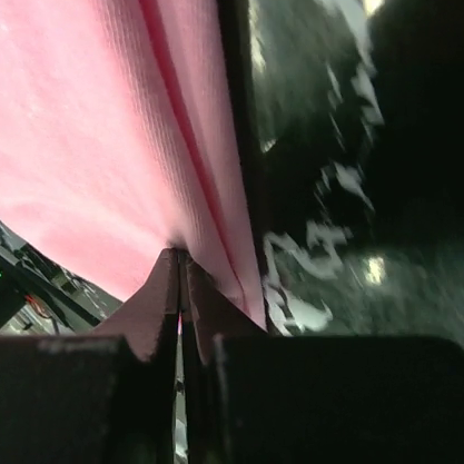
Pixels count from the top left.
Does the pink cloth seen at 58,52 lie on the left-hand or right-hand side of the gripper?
left
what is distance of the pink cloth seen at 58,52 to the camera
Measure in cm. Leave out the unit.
11
